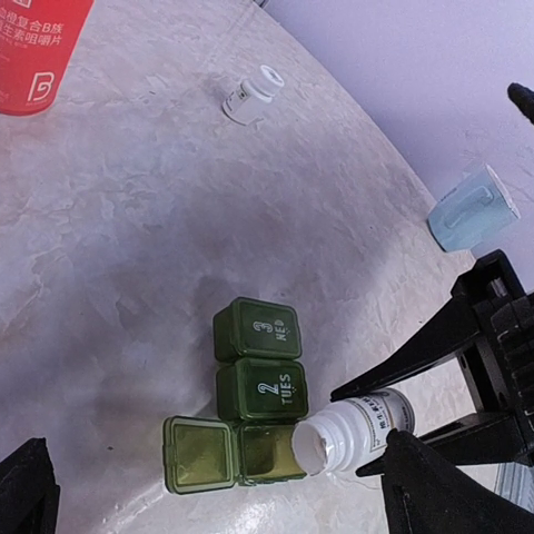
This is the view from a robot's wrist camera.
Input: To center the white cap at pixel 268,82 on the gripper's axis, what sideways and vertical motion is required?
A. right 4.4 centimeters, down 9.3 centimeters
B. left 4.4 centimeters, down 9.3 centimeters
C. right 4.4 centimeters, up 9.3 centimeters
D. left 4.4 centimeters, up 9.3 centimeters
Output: C.
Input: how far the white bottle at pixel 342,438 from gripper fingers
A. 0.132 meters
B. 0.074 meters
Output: B.
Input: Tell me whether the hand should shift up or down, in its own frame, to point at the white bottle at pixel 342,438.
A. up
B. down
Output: B.
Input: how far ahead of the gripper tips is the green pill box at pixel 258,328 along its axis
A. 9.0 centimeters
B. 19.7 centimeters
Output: A.
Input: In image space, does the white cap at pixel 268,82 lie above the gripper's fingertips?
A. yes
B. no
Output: A.
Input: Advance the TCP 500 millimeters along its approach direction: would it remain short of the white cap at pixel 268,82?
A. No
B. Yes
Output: A.
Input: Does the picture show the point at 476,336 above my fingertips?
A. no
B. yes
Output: B.
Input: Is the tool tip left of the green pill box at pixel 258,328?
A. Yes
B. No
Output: A.
